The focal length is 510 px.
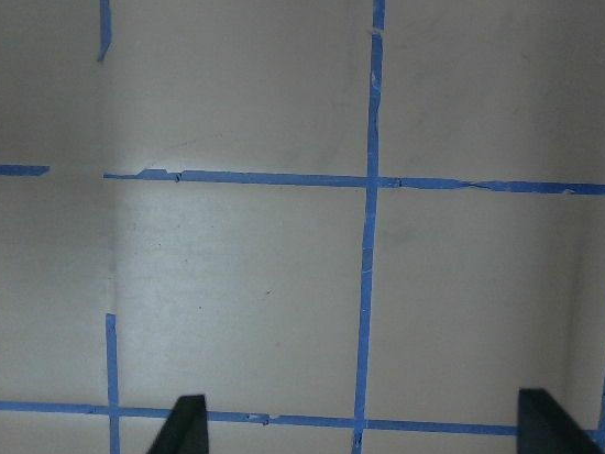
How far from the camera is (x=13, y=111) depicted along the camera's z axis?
18.89 inches

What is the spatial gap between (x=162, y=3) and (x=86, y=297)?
0.284m

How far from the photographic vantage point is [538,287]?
472 mm

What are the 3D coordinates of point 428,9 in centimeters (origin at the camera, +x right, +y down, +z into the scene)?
(10.9, -19.0, 43.8)

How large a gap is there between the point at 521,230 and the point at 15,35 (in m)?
0.494

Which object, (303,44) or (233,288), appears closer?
(303,44)

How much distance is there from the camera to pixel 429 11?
439 millimetres

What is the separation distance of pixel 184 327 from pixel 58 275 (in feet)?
0.428

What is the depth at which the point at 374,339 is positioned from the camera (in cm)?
49.1

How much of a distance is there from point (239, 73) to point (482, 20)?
0.218 m

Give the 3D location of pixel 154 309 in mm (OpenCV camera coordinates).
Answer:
(-143, 80, 502)

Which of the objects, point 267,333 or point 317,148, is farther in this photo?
point 267,333

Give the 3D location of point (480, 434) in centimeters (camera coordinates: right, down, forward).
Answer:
(17.5, 20.5, 50.0)

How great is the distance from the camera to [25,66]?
1.548 ft

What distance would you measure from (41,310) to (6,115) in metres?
0.188

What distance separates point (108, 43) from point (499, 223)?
39.1 cm

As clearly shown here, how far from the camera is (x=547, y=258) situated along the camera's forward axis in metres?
0.467

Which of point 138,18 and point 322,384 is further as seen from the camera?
point 322,384

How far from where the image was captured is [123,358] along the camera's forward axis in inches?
20.20

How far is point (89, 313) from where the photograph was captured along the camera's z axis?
0.508m

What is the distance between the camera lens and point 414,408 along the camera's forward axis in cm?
50.0
